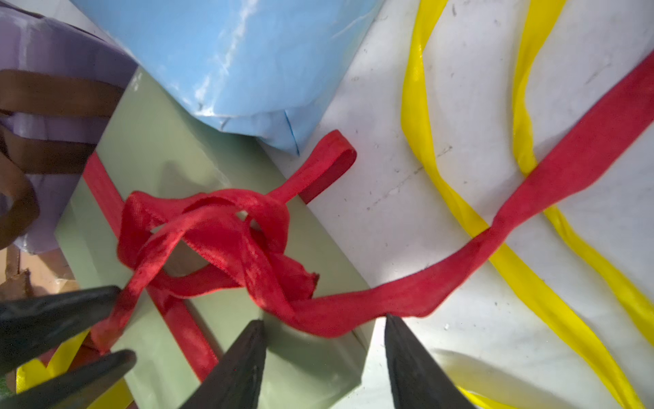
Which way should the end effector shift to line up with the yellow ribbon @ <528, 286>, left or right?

right

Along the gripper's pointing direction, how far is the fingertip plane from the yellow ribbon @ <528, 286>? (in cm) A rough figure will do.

2

